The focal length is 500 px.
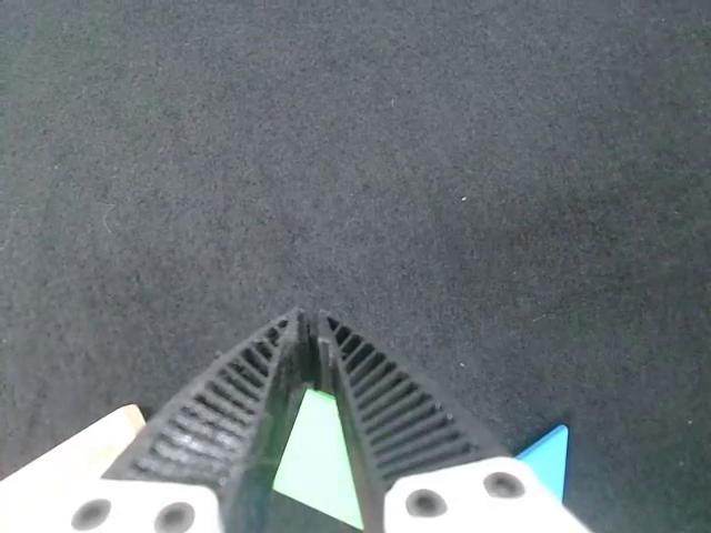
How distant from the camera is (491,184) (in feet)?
0.590

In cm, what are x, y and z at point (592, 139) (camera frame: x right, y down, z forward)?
(8.4, -4.1, 17.5)

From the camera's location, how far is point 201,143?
20.9 cm

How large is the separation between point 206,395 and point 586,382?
0.125 metres

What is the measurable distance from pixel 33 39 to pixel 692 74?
0.277 meters

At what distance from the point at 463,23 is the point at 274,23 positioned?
77 mm

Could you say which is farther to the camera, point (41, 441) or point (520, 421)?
point (41, 441)

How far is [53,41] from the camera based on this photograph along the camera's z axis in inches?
9.25

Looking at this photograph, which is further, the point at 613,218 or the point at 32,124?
the point at 32,124

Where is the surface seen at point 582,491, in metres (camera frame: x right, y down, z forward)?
(0.073, 0.073, 0.158)

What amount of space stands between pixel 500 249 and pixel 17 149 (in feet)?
0.707

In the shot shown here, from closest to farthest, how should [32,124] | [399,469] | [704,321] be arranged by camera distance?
[399,469], [704,321], [32,124]

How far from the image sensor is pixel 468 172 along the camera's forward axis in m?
0.182

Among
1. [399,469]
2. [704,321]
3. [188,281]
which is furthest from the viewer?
[188,281]

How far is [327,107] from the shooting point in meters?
0.199

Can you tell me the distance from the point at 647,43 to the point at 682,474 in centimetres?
14.2

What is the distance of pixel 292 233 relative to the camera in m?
0.194

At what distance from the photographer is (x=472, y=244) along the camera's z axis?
17.8cm

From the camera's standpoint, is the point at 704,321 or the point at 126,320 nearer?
the point at 704,321

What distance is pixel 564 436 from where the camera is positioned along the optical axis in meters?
0.155

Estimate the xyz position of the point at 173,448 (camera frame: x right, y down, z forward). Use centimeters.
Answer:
(-2.9, 3.1, 8.3)

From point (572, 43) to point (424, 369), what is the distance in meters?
0.127

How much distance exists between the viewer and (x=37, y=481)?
0.194 metres
